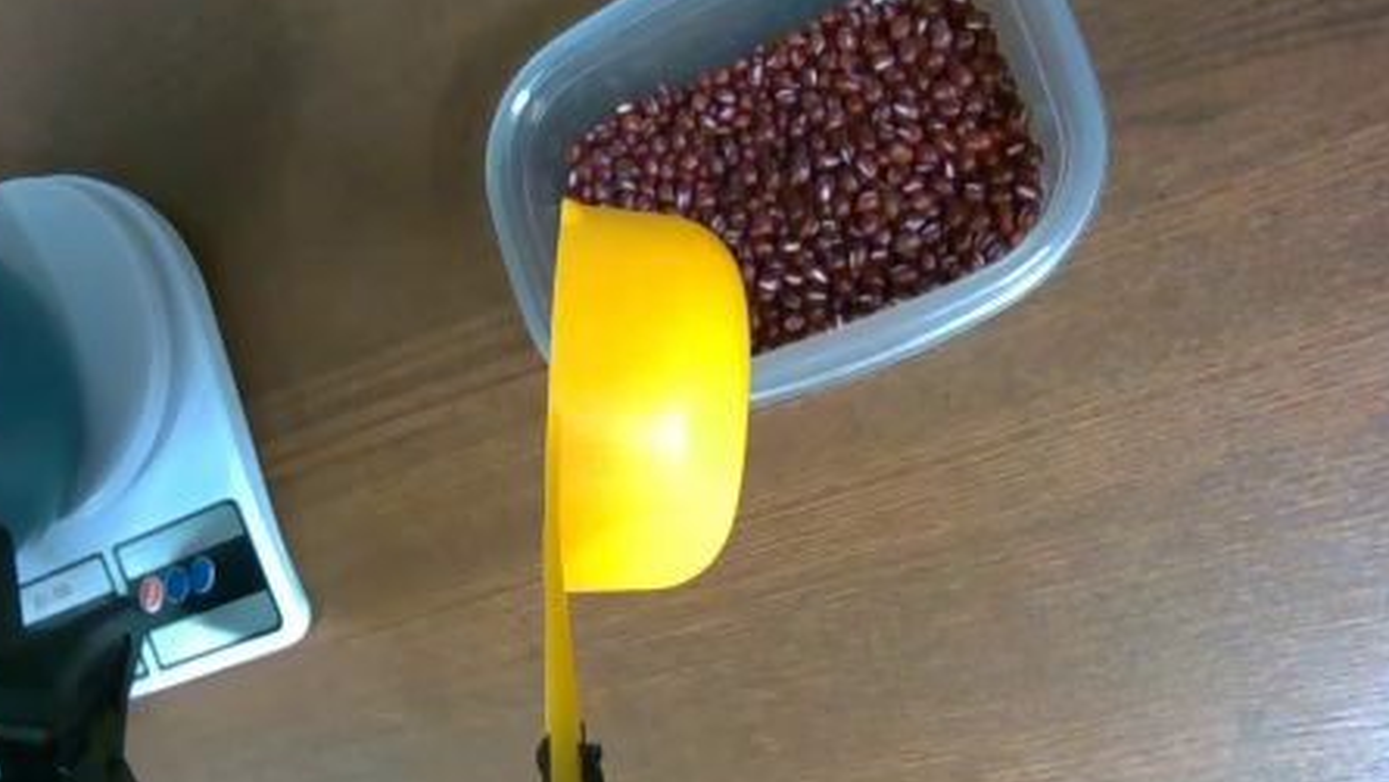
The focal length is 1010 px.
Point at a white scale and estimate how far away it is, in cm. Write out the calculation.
Position in the image: (169, 537)
Endpoints: (25, 179), (188, 680)
Size in pixels = sqrt((188 - 25)^2 + (680 - 179)^2) = 527 px
Physical size ≈ 21.8 cm
Depth = focal length * physical size / size in pixels = 1010 * 21.8 / 527 = 41.8 cm
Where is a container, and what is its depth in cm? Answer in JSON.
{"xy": [720, 4], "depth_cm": 28.7}
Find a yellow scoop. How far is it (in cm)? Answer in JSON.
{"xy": [646, 384], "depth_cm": 12.4}
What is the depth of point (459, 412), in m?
0.39
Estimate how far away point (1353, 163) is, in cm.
28.9
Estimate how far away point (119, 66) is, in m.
0.44
